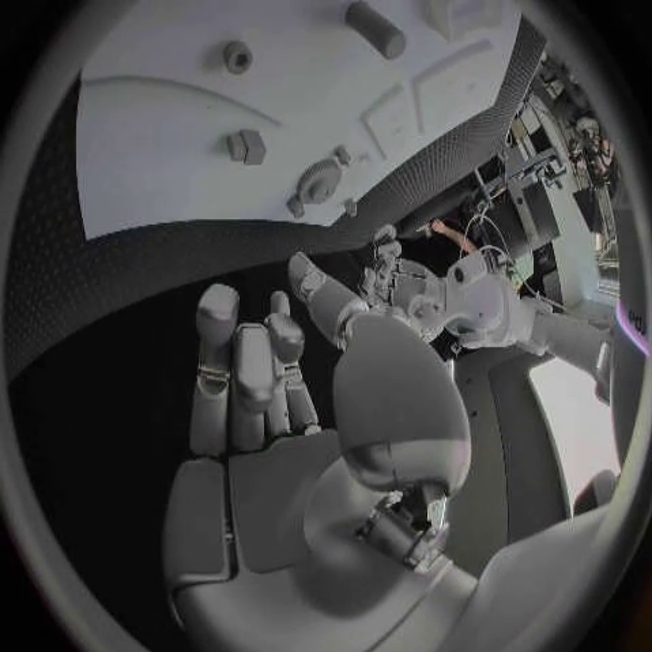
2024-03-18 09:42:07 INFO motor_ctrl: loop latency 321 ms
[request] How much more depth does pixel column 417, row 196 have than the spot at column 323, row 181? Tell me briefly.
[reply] Pixel column 417, row 196 is farther by 0.290 m.
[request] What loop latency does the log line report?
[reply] The log line reports a loop latency of 321 ms.
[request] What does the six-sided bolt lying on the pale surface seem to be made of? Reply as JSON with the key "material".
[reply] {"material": "metal"}
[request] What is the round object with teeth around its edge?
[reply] A gear
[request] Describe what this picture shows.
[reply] A fisheye view from a robot's wrist shows its jointed hand in front of a pale surface holding a few mechanical parts, with another robotic hand and arm nearby.
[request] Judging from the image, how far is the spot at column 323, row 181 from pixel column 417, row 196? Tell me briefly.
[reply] It's about 0.455 m.
